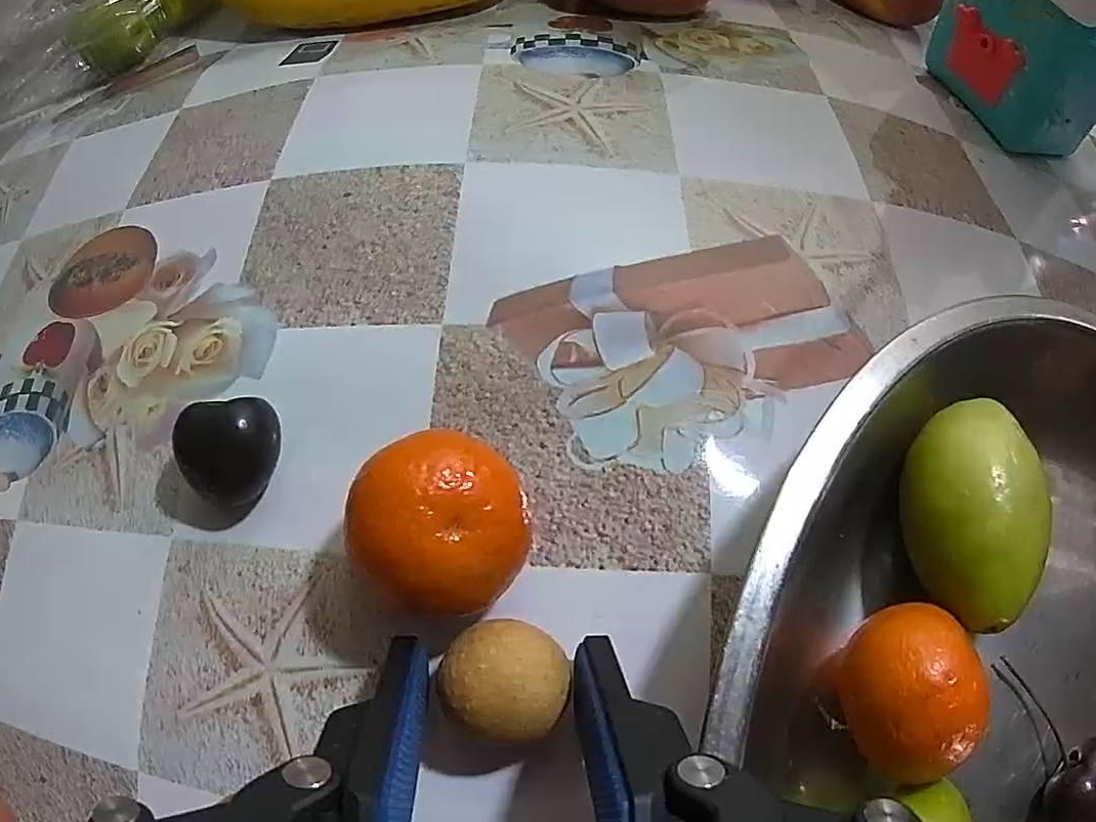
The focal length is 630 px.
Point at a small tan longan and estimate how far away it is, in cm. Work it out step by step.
Position in the image: (503, 682)
Opposite edges: (491, 741), (516, 619)
Size in pixels = √((516 − 491)² + (741 − 619)²) = 125 px
Actual size ≈ 2.3 cm
Distance from the camera = focal length × actual size ÷ size in pixels = 630 × 2.3 ÷ 125 = 11.6 cm
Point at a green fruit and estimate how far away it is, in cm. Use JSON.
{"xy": [974, 528], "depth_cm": 10.0}
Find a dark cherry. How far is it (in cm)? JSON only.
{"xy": [226, 448], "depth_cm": 13.4}
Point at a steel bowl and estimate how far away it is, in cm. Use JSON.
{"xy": [805, 487], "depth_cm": 10.6}
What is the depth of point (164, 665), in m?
0.138
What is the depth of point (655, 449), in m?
0.144
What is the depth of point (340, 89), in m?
0.201
